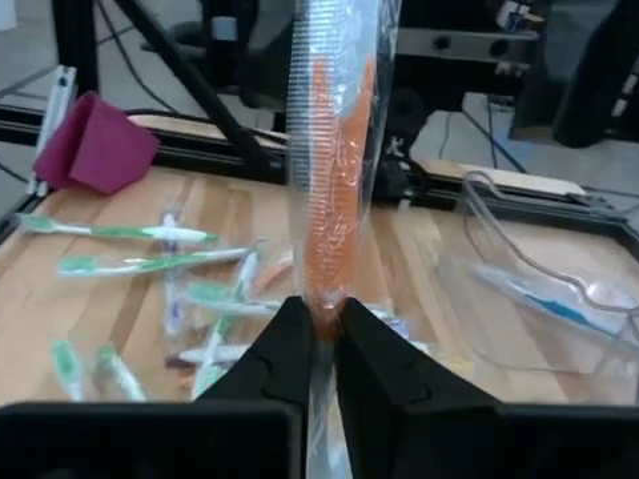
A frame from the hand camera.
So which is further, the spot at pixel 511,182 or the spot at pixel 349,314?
spot at pixel 511,182

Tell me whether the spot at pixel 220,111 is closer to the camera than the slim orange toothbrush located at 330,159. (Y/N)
N

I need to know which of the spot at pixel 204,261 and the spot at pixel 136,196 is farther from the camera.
spot at pixel 136,196

